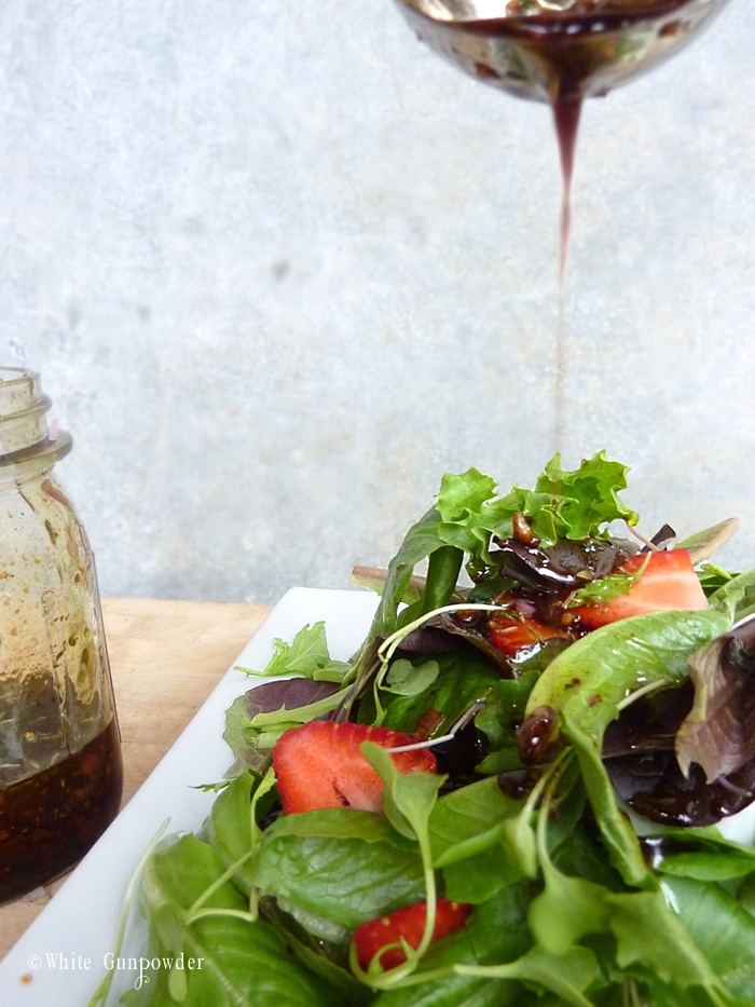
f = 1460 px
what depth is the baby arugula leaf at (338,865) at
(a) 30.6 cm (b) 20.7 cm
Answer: a
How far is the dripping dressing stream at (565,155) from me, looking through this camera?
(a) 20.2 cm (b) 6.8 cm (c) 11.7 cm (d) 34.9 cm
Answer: d
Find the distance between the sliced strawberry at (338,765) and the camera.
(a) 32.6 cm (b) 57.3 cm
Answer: a
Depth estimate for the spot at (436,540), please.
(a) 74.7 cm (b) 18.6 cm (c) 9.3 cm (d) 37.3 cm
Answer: d
